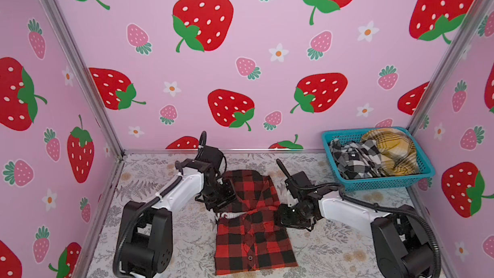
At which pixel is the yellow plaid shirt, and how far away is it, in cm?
(398, 155), 108.5 cm
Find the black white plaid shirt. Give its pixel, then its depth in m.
(361, 159), 1.075 m
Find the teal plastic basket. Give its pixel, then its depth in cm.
(365, 158), 108.2 cm
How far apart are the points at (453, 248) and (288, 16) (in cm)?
89.8
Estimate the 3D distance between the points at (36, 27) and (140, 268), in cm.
71.0
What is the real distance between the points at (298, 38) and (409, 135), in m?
0.598
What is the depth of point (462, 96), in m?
0.918
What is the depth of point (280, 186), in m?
1.120
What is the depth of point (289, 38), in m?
0.921
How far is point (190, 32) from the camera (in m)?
0.903
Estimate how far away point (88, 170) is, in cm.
105.4
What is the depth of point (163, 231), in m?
0.541
